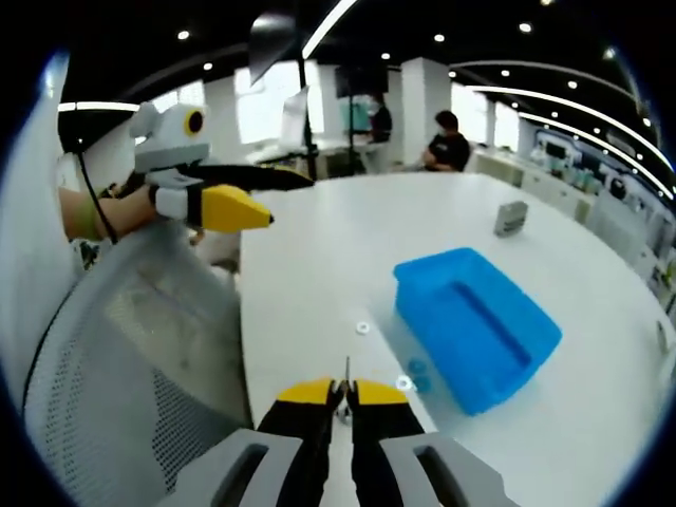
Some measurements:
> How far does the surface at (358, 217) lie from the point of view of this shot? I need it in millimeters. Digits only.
465
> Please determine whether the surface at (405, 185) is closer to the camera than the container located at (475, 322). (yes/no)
no
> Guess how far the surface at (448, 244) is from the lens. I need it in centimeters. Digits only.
36.8
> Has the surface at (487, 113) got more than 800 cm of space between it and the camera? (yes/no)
no
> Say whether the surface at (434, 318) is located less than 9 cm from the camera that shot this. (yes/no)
no
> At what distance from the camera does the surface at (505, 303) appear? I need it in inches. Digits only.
8.1
